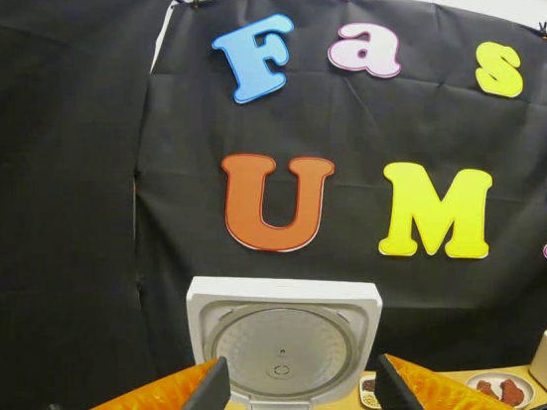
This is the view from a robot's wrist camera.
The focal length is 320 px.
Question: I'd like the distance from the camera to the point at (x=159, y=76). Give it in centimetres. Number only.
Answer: 93.5

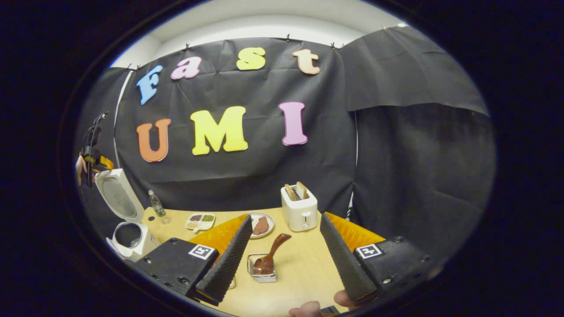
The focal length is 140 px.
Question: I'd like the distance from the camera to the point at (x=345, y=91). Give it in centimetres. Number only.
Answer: 91.5

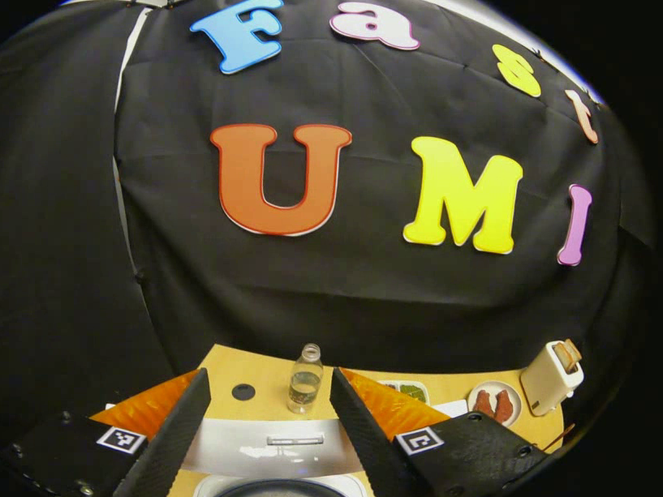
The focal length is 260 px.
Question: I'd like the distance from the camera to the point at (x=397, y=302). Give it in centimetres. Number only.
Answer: 66.1

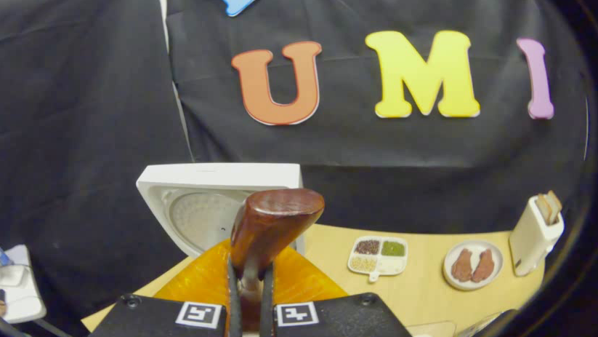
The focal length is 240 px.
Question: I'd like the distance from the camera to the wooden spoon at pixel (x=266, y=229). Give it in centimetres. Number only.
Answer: 7.9

